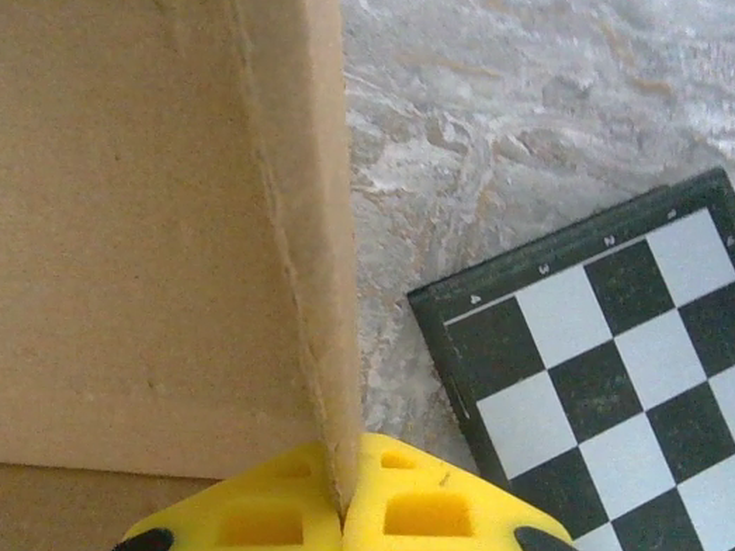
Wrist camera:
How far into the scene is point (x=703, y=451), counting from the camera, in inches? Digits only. 11.3
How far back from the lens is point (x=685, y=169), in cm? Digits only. 34.8
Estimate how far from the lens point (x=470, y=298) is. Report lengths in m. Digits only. 0.271
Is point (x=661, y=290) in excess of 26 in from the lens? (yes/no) no
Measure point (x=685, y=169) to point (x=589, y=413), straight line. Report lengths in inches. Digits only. 6.9
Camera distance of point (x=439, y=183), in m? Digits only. 0.316
